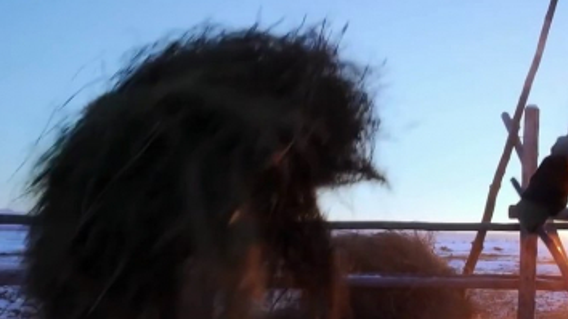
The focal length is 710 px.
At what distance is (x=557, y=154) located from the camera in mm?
2354

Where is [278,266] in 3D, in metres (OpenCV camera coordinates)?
(-0.01, 0.30, 1.95)

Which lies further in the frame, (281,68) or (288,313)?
(288,313)

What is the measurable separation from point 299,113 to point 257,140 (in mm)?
138

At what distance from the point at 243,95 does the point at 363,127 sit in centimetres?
37

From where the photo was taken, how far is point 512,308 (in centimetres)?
858

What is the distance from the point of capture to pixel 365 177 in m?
1.98

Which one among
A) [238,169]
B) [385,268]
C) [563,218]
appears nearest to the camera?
[238,169]

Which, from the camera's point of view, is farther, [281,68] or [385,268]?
[385,268]

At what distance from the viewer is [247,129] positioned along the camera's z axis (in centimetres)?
168

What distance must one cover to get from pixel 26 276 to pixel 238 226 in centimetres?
64

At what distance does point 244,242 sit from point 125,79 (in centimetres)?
59

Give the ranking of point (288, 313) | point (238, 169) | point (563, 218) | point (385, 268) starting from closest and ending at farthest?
point (238, 169)
point (288, 313)
point (563, 218)
point (385, 268)

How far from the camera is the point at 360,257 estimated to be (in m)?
4.79

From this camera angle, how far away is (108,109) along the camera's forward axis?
6.02 ft

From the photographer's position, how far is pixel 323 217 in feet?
6.47

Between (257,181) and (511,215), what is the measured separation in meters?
1.57

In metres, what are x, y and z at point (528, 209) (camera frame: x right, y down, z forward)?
(0.82, 0.16, 2.31)

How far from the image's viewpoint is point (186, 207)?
1643 millimetres

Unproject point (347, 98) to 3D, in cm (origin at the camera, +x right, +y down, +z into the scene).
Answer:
(17, -16, 191)

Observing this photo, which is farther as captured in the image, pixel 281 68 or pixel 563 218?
pixel 563 218

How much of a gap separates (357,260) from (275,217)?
2.96 metres

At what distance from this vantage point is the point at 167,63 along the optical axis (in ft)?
6.35
